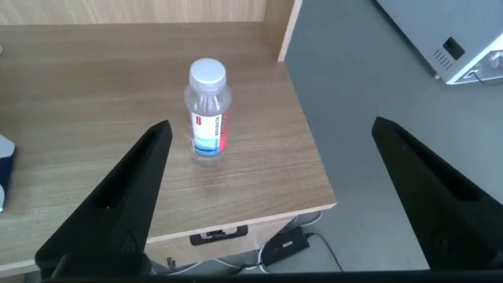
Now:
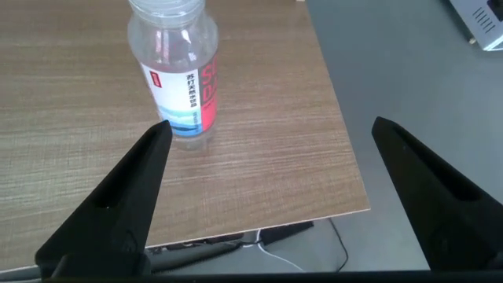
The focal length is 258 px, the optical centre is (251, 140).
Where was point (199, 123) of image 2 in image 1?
[217, 146]
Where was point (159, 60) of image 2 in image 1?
[201, 110]
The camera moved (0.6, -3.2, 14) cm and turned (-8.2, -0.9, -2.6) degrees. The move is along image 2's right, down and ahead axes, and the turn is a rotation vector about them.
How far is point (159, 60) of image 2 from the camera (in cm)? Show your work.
In image 1: (201, 110)
Lens distortion: small
With the camera's turn undone = (201, 110) rotated by (8.2, 0.9, 2.6) degrees = (206, 70)
Parallax in x = 206 - 159 = 47 px
Pixels from centre = 206 - 251 = -45 px
Depth = (focal length · move right - pixels from centre · move ahead) / parallax = (258 · 0.6 - (-45) · 14) / 47 = (154.8 - (-630)) / 47 = 784.8 / 47 = 16.7 cm
